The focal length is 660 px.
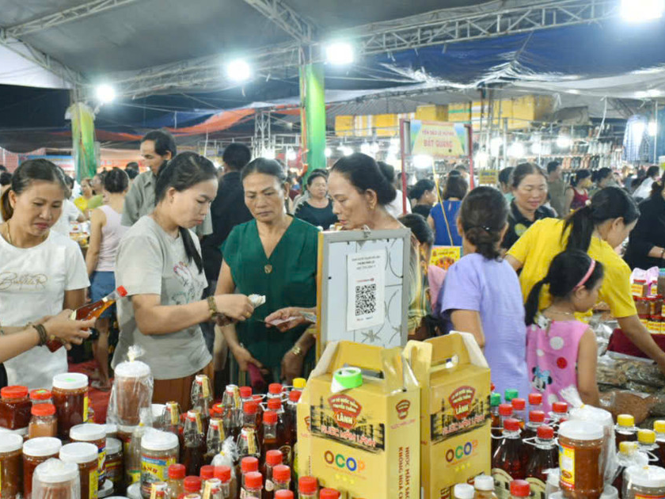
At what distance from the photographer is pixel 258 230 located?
273 centimetres

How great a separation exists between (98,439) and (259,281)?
126cm

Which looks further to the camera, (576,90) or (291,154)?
(291,154)

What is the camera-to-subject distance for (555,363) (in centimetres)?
270

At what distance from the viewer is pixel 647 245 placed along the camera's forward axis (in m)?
5.20

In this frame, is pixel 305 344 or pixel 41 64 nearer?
pixel 305 344

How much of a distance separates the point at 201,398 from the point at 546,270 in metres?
2.04

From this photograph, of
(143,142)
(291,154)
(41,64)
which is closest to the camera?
(143,142)

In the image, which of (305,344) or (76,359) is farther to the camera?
(76,359)

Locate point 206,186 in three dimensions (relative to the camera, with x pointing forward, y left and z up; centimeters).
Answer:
(244, 47, 23)

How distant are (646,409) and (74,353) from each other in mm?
4516

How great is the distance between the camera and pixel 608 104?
453 inches

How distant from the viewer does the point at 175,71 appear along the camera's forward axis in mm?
12081

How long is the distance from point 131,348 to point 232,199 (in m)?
2.41

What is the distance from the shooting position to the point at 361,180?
263cm

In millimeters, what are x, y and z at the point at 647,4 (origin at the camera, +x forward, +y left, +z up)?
(6736, -3114, 2429)

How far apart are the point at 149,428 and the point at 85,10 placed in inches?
411

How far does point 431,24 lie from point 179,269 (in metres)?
7.49

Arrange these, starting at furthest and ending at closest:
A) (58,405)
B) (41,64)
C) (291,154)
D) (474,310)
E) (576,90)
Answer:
(291,154)
(41,64)
(576,90)
(474,310)
(58,405)

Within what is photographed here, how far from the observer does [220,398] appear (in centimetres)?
329

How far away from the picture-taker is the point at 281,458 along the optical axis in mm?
1387

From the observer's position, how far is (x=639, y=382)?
3.38m

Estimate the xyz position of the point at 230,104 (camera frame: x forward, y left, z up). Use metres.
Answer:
(13.57, 2.10, 2.99)
